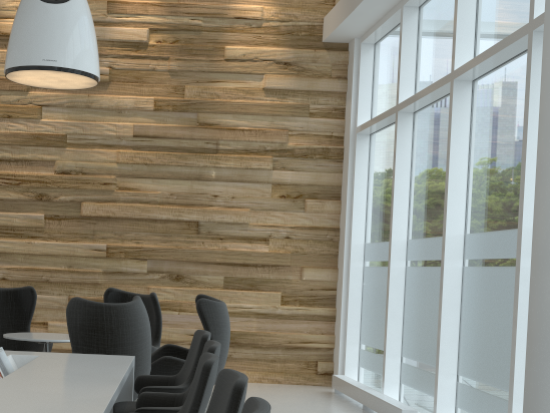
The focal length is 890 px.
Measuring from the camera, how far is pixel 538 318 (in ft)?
13.2

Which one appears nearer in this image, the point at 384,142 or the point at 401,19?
the point at 401,19

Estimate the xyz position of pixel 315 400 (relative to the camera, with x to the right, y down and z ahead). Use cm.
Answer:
(45, 215, 976)

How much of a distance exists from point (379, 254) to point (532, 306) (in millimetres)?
6248

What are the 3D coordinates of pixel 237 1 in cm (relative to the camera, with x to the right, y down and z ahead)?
(-47, -254, 1136)

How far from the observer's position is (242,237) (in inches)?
439

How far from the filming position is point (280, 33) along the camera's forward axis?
37.3 feet

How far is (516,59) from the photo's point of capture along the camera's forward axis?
23.2ft

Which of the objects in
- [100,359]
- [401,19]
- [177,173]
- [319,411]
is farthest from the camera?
[177,173]

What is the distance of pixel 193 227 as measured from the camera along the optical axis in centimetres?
1114

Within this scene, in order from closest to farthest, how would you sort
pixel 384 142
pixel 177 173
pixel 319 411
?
pixel 319 411
pixel 384 142
pixel 177 173

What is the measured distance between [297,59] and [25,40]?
4237 millimetres

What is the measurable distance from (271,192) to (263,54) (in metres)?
1.71

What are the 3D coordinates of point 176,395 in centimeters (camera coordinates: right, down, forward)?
(-59, 115, 530)

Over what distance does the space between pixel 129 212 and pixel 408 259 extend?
3646 millimetres

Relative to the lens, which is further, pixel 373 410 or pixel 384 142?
pixel 384 142

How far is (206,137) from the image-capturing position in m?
11.2

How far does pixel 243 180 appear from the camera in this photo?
36.8ft

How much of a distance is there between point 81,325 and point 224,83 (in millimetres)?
5235

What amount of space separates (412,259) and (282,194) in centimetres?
250

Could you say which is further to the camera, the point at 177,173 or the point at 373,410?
the point at 177,173

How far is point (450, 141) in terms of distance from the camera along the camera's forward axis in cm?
791

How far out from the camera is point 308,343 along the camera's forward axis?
436 inches
